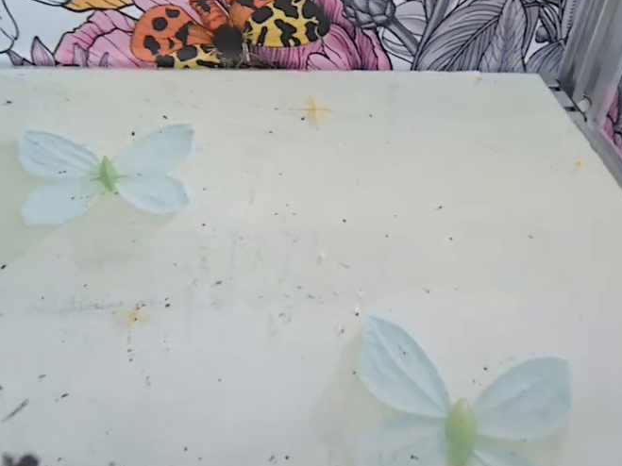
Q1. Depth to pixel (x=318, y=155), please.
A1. ~41.8 cm

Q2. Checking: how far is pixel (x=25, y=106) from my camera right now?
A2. ~43.0 cm

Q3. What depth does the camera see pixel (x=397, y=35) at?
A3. ~51.4 cm

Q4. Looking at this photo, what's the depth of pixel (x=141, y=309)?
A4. ~32.4 cm

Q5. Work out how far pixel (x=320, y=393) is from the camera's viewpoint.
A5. ~30.0 cm

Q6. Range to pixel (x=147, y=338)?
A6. ~31.5 cm

